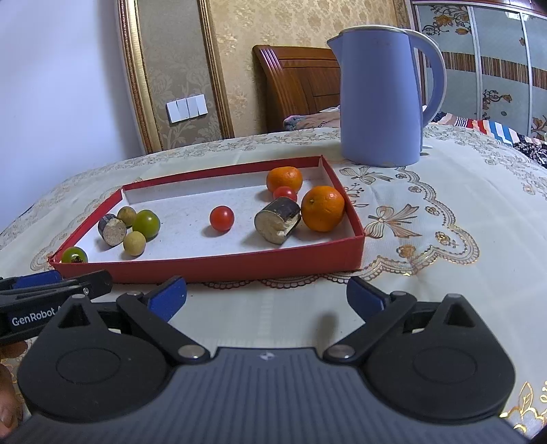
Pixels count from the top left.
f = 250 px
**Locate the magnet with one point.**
Can't see any magnet

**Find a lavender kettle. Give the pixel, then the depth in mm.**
x=379, y=102, 333 mm

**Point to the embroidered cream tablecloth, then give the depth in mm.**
x=445, y=192, 273 mm

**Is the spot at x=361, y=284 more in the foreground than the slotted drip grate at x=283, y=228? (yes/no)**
No slotted drip grate in this image

